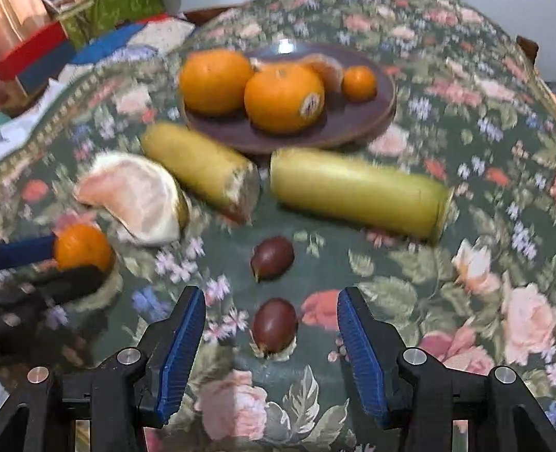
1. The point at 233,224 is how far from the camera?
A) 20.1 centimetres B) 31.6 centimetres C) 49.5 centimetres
A) 20.1 centimetres
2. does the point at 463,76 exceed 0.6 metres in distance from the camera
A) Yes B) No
B) No
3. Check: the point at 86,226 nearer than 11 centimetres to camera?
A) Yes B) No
B) No
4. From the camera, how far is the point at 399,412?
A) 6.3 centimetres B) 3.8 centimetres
A) 6.3 centimetres
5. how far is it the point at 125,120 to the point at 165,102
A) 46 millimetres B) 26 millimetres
A) 46 millimetres
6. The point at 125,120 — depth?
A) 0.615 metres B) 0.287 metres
B) 0.287 metres
